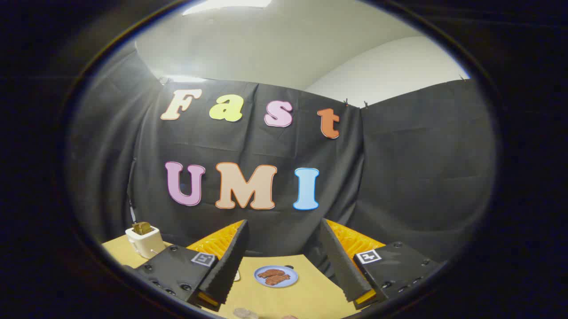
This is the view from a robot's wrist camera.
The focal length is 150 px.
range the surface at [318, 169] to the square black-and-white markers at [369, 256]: 91.5 centimeters
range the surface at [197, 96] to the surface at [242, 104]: 41.0 centimeters
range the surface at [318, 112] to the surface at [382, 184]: 78.1 centimeters
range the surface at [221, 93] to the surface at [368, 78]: 136.6 centimeters
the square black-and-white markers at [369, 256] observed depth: 6.0 centimeters
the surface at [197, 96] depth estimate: 85.8 centimeters
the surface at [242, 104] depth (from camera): 92.1 centimeters
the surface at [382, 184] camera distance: 84.4 centimeters
